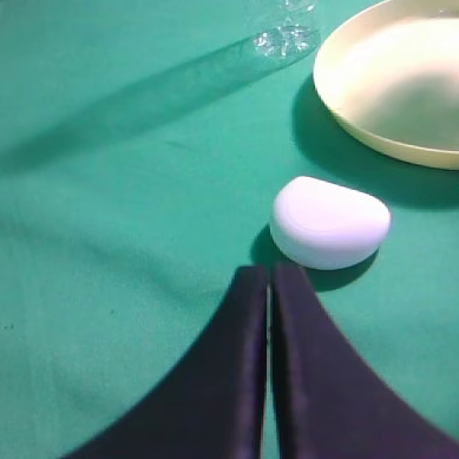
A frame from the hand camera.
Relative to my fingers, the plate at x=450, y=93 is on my right.
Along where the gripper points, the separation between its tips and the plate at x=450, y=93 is 26cm.
